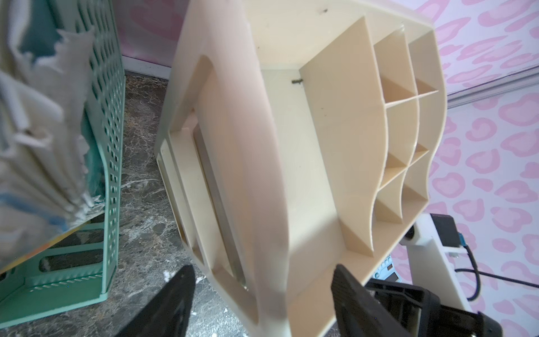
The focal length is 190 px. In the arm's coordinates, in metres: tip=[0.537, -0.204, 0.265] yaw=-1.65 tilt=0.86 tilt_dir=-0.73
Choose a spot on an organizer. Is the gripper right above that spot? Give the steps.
Organizer: pixel (302, 122)
Where the gripper would land: (172, 227)
Gap right in the picture ≈ 0.045 m
Gap up in the picture ≈ 0.091 m
Picture right, in the arm's axes = (cos(yaw), sin(yaw)) = (cos(-1.65), sin(-1.65)) = (-0.079, -0.997)
Picture up, in the arm's axes = (-sin(yaw), cos(yaw)) = (0.997, -0.079)
Move = gap right × picture right + gap up × picture up = 0.045 × (-0.079, -0.997) + 0.091 × (0.997, -0.079) = (0.087, -0.052) m
New position = tip + move = (0.537, -0.204) + (0.087, -0.052) = (0.624, -0.256) m
Distance to move = √(0.087² + (-0.052)²) = 0.101 m
Lined up (within 0.02 m)? 0.101 ≥ 0.02, so no
